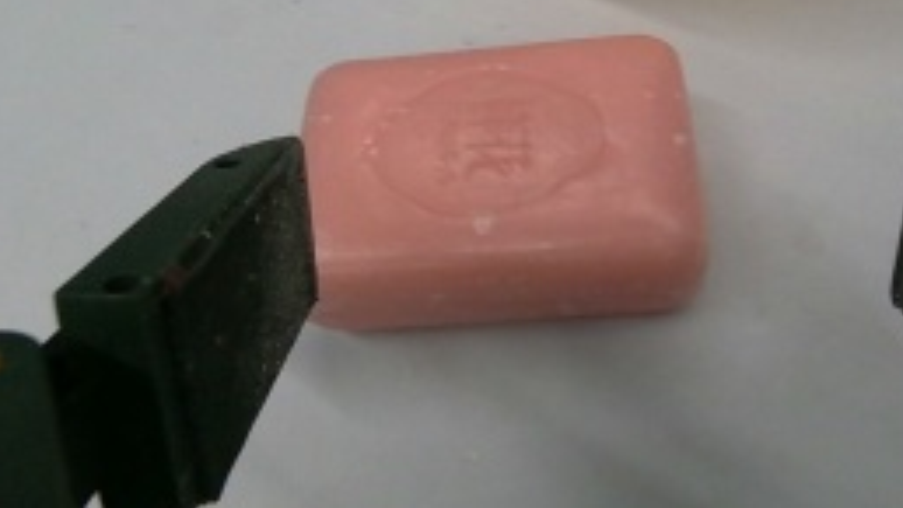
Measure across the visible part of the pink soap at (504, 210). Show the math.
Physical span ≈ 5.4 cm
Edge pixels: (494, 47), (512, 320)
Span in the image = √((512 - 494)² + (320 - 47)²) = 274 px
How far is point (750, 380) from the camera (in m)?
0.139
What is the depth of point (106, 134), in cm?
18.9
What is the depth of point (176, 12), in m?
0.212
